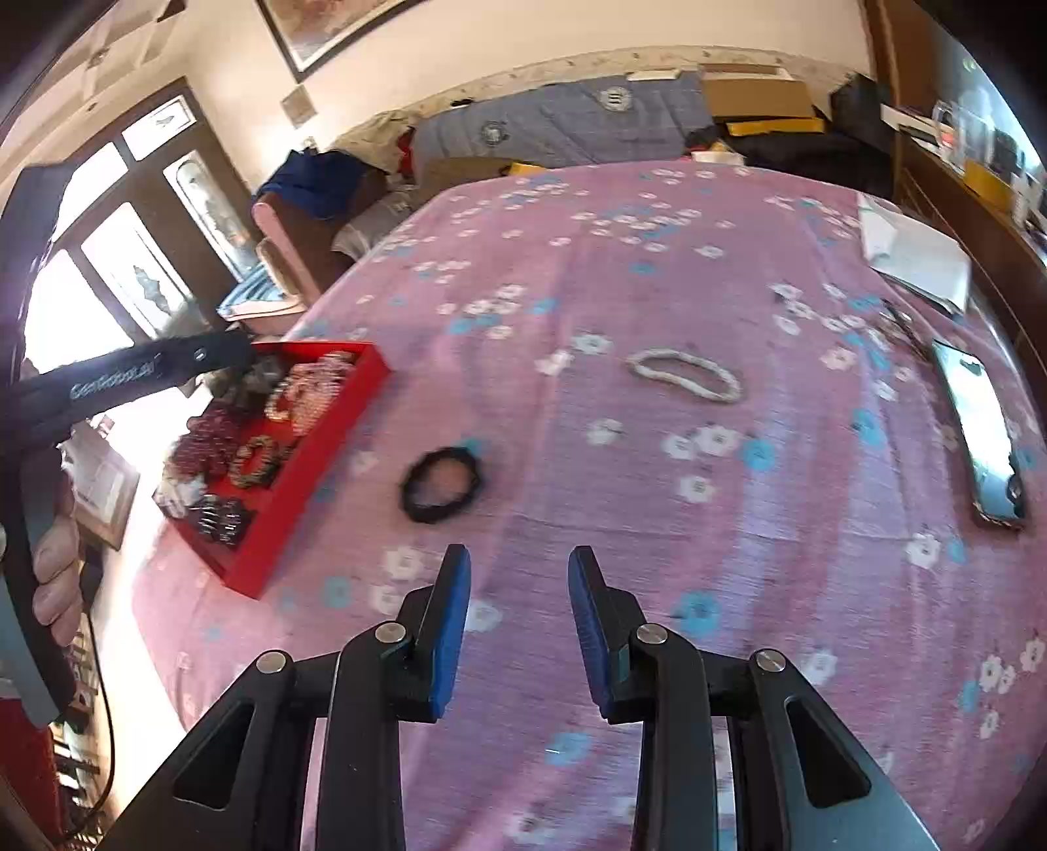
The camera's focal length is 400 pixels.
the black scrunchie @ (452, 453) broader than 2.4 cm yes
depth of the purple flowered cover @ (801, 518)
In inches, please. ~6.8 in
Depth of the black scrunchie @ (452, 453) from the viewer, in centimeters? ~26.3 cm
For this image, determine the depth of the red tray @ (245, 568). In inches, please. ~9.3 in
